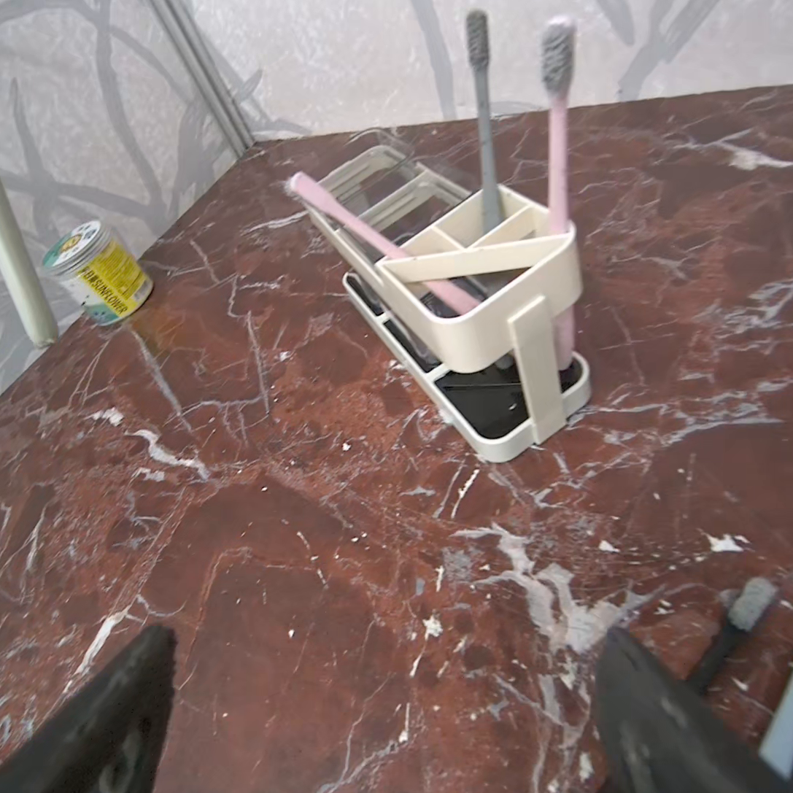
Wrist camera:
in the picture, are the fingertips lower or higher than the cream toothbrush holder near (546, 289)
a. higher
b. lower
b
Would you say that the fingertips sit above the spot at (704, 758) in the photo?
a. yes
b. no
a
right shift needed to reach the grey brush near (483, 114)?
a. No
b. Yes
b
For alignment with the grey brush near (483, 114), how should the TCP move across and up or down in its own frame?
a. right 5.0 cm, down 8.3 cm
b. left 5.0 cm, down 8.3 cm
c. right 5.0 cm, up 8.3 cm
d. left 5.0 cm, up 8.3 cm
c
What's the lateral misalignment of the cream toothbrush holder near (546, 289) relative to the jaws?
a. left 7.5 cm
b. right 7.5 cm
b
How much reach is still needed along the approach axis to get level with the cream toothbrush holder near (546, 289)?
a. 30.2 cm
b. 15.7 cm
b
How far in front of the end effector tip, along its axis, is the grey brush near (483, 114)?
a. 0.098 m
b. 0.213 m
b
